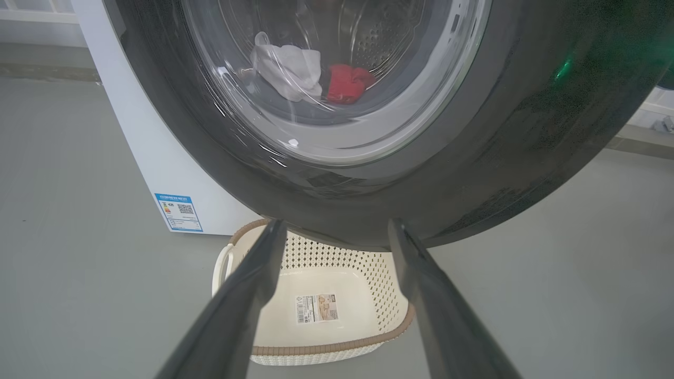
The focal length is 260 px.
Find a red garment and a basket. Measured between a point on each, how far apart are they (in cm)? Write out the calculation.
Red garment: at (349, 79), depth ≈ 42.0 cm
Basket: at (343, 275), depth ≈ 57.2 cm
Offset across the image ≈ 36.4 cm
Depth offset = 57.2 - 42.0 = 15.2 cm
Total distance = √(offset across the image² + depth offset²) = √(36.4² + 15.2²) = 39.4 cm
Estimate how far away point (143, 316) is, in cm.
46.2
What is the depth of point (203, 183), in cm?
47.6
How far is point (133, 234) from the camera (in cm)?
58.4
